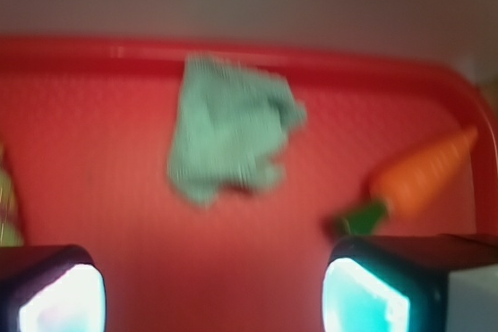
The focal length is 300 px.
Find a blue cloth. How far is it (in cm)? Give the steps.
Pixel: (230, 130)
Opposite edges: (227, 186), (249, 68)
Apparent size = √((249 − 227)² + (186 − 68)²) = 120 px
Actual size ≈ 6.5 cm
Distance from the camera = focal length × actual size ÷ apparent size = 300 × 6.5 ÷ 120 = 16.2 cm
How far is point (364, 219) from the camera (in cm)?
15.7
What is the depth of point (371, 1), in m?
0.145
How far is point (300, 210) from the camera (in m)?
0.172
